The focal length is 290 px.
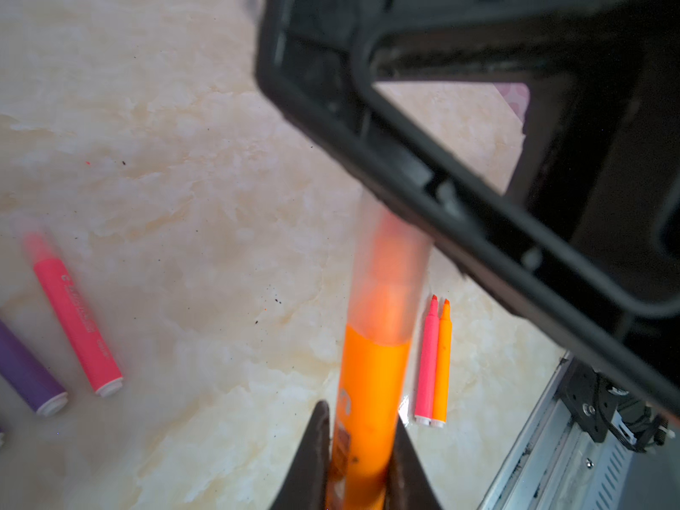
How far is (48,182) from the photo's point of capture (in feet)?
0.775

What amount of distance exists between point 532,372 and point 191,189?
429 mm

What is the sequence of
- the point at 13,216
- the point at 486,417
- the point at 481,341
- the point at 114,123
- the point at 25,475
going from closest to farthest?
the point at 25,475 → the point at 13,216 → the point at 114,123 → the point at 486,417 → the point at 481,341

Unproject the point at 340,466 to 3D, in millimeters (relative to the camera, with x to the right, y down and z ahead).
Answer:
(0, 46, 67)

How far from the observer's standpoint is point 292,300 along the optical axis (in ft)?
0.883

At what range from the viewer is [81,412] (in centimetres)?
19.4

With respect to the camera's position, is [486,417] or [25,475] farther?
[486,417]

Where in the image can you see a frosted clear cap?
[389, 273]

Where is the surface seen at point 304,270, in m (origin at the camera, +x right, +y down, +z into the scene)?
(-0.034, 0.014, 0.285)

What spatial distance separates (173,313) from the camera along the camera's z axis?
23.3 cm

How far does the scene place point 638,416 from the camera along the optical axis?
36.1 cm

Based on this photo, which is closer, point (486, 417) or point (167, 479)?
point (167, 479)

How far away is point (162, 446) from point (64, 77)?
312mm

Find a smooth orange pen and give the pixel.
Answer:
(372, 383)

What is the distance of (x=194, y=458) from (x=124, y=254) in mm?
154

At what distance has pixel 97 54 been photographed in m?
0.293

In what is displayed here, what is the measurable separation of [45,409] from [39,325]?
0.175ft

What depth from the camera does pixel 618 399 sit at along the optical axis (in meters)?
0.359

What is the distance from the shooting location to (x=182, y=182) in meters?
0.275
